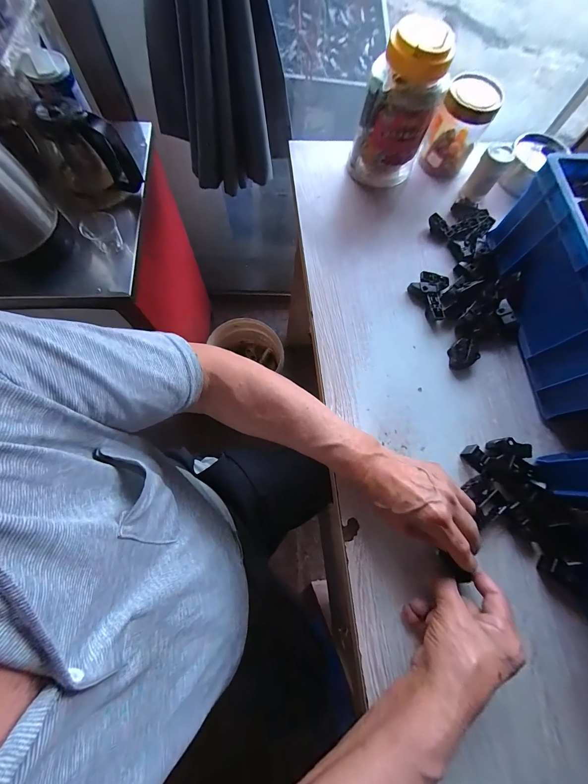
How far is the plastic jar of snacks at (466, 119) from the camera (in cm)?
47.6
